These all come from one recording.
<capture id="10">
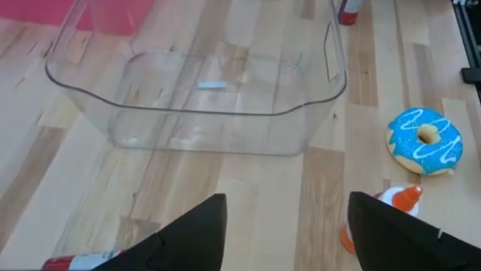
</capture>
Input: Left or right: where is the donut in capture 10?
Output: Right
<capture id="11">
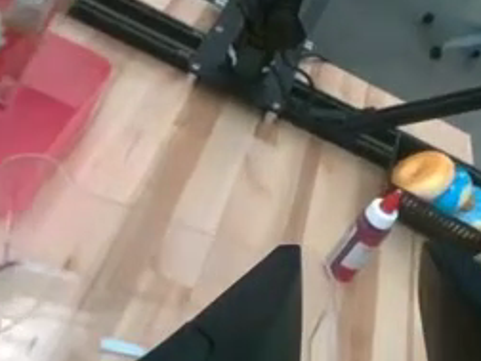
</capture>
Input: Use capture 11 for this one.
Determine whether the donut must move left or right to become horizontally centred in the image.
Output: Left
